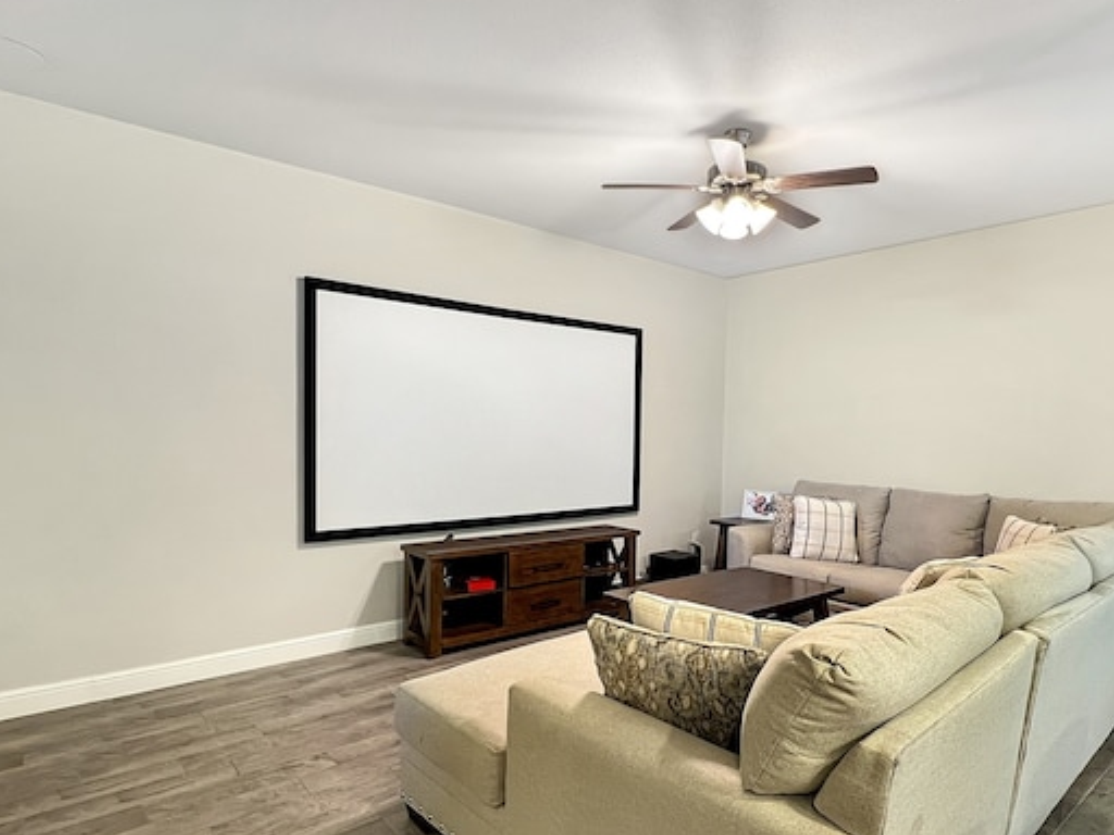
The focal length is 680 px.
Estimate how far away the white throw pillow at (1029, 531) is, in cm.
358.8
